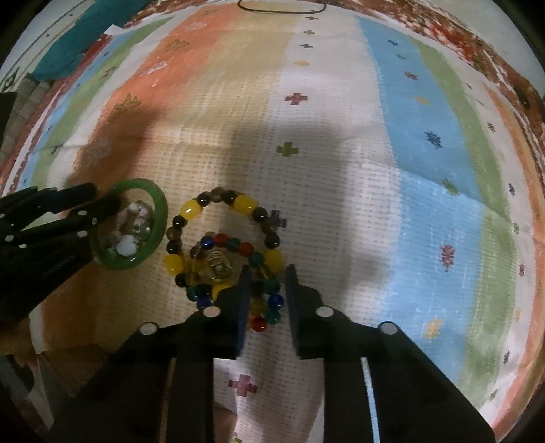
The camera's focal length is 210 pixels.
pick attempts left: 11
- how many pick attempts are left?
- 11 attempts
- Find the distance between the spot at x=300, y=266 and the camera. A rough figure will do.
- 13 cm.
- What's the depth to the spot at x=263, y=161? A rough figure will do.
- 14 cm.
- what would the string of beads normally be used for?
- It's normally worn as jewelry, like a necklace or bracelet.
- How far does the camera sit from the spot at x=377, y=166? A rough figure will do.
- 14 cm.
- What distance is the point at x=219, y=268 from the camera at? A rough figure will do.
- 13 cm.
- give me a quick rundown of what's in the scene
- A beaded string with dark, yellow, blue, green and red beads lies in a loose coil on a striped, patterned cloth. To its left, a black gripper is at a green-rimmed oval piece with whitish bits inside. More black gripper parts reach in from the bottom of the frame.
